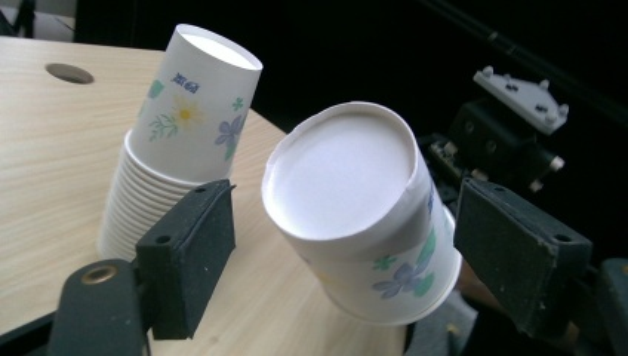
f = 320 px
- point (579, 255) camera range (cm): 6.3
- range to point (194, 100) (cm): 17.9
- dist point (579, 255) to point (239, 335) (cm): 24.3
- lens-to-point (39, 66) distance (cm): 39.0
